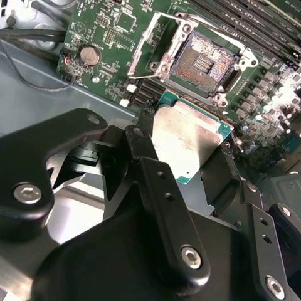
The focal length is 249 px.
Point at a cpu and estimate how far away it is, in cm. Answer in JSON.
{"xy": [186, 134], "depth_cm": 14.9}
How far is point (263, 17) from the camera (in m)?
0.241
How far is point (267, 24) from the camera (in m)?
0.244
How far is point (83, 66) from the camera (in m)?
0.276
